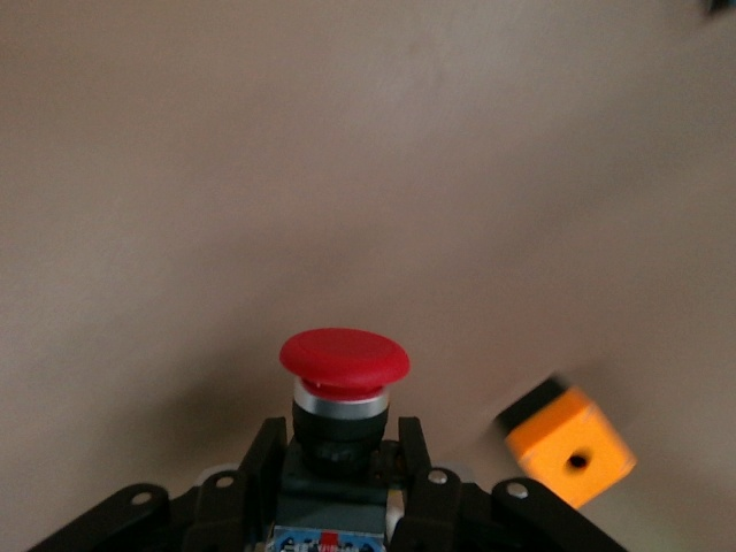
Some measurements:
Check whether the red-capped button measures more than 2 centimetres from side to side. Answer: Yep
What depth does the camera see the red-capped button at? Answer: ~12.6 centimetres
